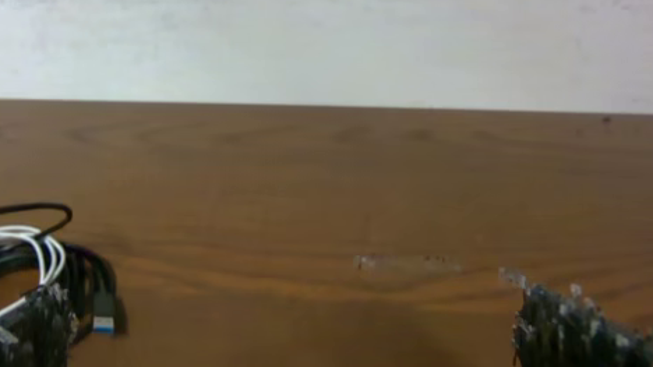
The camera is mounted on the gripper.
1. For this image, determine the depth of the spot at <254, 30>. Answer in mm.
555mm
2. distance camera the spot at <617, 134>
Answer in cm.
55.3cm
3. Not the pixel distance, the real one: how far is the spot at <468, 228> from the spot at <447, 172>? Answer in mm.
91mm
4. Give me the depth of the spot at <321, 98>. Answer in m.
0.598m
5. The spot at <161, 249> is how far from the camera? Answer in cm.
36.3cm
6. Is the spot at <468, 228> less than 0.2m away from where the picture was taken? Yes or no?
no
